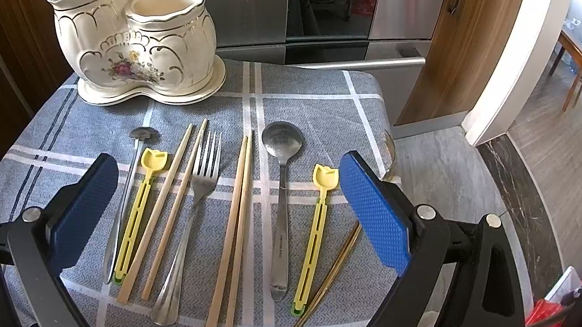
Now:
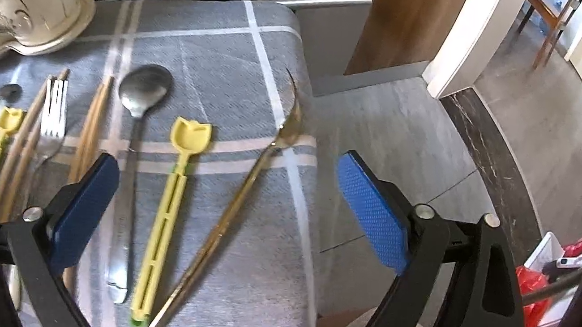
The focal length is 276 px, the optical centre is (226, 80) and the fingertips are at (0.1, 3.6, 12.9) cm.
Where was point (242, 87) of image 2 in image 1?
[353, 142]
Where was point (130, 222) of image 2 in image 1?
[287, 240]
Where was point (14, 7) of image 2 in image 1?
[170, 64]
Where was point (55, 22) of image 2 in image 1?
[199, 79]
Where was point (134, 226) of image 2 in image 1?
[290, 243]
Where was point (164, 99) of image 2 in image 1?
[300, 151]
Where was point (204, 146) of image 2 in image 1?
[336, 184]
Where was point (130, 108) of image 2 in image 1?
[277, 156]
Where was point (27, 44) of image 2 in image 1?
[167, 93]
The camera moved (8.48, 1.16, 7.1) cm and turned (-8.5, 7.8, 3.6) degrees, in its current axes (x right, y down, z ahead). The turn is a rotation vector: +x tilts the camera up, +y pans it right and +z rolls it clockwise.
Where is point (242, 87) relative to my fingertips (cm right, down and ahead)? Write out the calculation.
Match in image 1: (353, 142)
Lens distortion: too large to triangulate
Depth: about 20.7 cm
Right of the camera = (x - centre x) * depth / focal length = (242 - 226) * 20.7 / 276 = 1.2 cm
Down from the camera = (y - centre y) * depth / focal length = (87 - 80) * 20.7 / 276 = 0.5 cm
From the fingertips = (right, down, depth) - fingertips = (1.2, 0.5, 20.7) - (0.1, 3.6, 12.9) = (1.1, -3.1, 7.8) cm
Between the fingers? no
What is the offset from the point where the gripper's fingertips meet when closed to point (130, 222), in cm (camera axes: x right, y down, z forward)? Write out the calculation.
Match in image 1: (287, 240)
Lens distortion: too large to triangulate
Depth: about 14.0 cm
Right of the camera: about -5.6 cm
Down from the camera: about 8.4 cm
From the fingertips = (right, down, depth) - fingertips = (-5.6, 8.4, 14.0) - (0.1, 3.6, 12.9) = (-5.7, 4.8, 1.1) cm
Between the fingers? no
